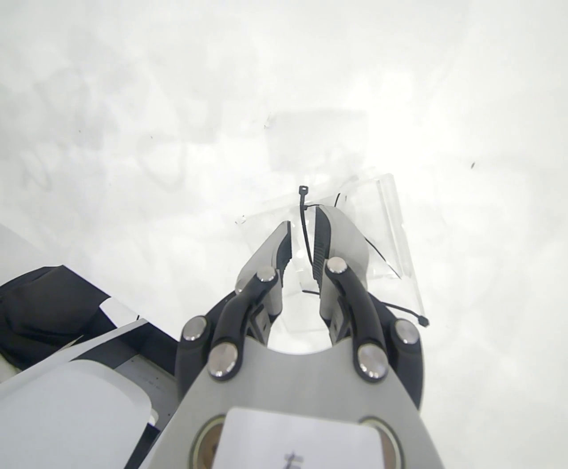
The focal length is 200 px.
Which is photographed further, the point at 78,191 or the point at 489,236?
the point at 78,191

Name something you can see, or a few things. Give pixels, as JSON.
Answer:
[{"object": "thin black plastic zip tie", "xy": [303, 195]}, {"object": "shallow clear plastic tray", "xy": [391, 222]}]

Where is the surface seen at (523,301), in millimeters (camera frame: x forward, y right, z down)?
(142, 160, 59)

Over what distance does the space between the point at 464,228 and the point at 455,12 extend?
123mm

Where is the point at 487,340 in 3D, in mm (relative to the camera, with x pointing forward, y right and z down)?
(159, 150, 97)

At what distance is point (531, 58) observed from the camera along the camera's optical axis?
3.97 inches

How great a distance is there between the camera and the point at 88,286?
1.999 feet

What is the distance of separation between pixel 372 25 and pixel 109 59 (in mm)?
192

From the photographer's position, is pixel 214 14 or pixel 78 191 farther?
pixel 78 191

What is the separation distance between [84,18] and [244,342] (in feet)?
0.825

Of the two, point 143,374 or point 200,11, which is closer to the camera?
point 200,11

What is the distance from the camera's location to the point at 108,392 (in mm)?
258

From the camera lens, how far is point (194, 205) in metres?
0.179

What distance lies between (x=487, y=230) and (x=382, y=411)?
13.7 cm

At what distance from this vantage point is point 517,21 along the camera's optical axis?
0.098 meters

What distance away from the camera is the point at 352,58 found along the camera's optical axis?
118 mm

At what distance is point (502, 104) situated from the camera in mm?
110

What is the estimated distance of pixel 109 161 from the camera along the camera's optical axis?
0.603 feet
